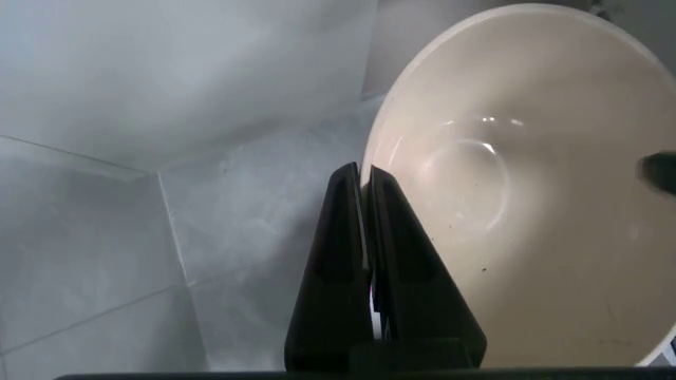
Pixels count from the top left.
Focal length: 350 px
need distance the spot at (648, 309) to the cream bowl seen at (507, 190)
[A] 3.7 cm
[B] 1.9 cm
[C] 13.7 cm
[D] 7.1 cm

[D]

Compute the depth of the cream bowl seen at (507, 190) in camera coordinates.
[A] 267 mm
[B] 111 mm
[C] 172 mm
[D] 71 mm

[C]

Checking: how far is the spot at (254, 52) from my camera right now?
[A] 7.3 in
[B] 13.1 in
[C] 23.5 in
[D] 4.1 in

[B]

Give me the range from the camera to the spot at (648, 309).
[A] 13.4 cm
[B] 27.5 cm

[A]

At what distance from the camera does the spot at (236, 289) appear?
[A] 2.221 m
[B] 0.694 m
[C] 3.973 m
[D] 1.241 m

[B]

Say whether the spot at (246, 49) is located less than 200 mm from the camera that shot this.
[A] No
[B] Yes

[A]

